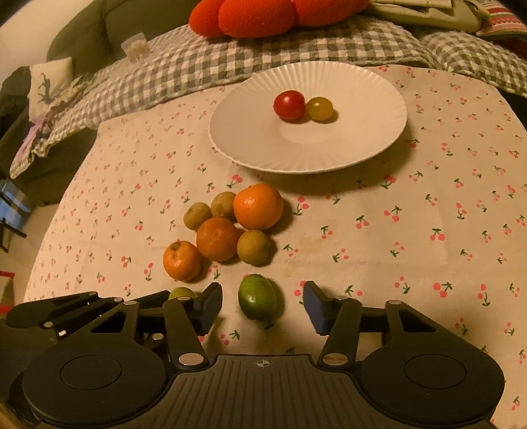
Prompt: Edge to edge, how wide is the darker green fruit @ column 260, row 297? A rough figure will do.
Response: Around 1 inch.

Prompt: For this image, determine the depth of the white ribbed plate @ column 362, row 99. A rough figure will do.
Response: Around 10 inches.

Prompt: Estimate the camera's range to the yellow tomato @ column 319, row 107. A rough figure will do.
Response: Around 10 inches.

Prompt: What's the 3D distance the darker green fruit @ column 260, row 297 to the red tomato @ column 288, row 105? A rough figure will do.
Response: Around 8 inches.

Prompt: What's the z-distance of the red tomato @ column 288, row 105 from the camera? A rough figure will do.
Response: Around 10 inches.

